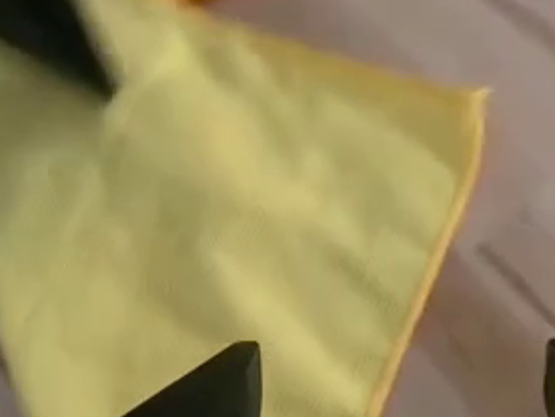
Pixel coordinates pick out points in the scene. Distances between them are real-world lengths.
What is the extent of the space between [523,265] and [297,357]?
0.096 metres

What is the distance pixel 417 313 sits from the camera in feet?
0.812

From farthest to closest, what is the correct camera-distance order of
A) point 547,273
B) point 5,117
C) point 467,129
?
1. point 5,117
2. point 467,129
3. point 547,273

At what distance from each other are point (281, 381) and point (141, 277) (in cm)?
7.4

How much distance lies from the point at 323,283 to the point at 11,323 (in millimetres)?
130

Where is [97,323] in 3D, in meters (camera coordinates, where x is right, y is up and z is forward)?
(-0.073, -0.047, 0.270)

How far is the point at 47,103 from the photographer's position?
1.041ft

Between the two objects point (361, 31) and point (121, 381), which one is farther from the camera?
point (361, 31)

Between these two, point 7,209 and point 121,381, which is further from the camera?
point 7,209

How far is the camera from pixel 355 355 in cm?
24.6

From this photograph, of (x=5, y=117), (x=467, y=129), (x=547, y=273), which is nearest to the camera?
(x=547, y=273)

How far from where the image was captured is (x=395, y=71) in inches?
11.48

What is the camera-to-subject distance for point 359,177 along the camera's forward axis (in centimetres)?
27.5

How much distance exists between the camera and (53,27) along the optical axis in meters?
0.287

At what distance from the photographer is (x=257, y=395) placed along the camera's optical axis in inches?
3.83

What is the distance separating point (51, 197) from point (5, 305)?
50mm

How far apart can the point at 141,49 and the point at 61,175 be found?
2.66 inches

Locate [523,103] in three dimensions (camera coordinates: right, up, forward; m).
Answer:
(0.107, 0.045, 0.274)

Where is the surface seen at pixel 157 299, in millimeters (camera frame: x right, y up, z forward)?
(-48, -38, 270)

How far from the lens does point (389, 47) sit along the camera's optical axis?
29.7 centimetres

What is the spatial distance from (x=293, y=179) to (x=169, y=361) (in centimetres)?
9.1

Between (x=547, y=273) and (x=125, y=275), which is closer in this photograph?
(x=547, y=273)

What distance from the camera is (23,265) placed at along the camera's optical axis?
0.287 m
